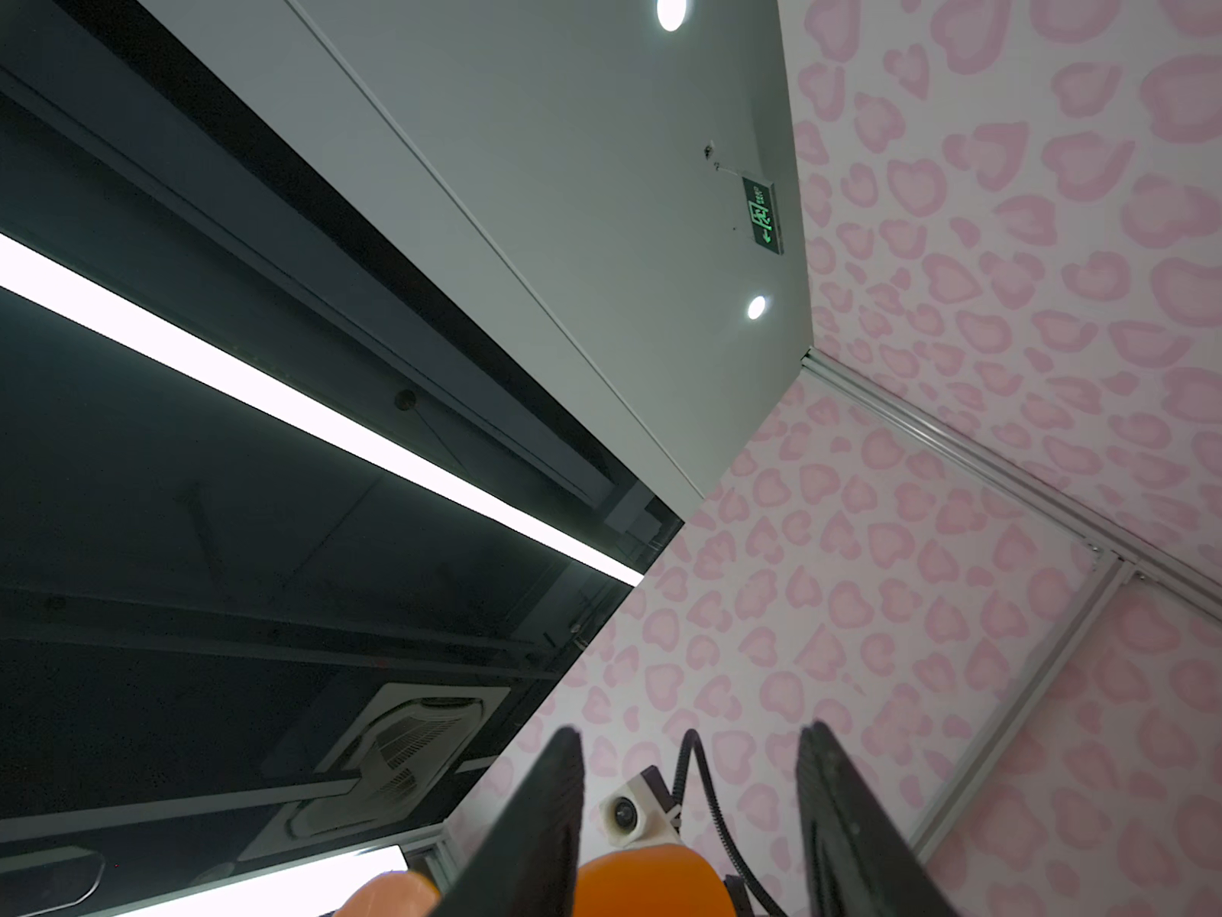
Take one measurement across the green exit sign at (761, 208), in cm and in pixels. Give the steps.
Physical size ≈ 26.7 cm
Edges: (757, 182), (769, 249)
Size in pixels = √((769 - 757)² + (249 - 182)²) = 68 px
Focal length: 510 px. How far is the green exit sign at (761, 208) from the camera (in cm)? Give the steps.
Distance from the camera = focal length × physical size / size in pixels = 510 × 26.7 / 68 = 200.2 cm
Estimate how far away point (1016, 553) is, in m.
0.77
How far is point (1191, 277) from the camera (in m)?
0.42
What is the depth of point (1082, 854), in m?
0.64
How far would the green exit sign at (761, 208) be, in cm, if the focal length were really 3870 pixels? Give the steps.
Distance from the camera = focal length × physical size / size in pixels = 3870 × 26.7 / 68 = 1519.5 cm
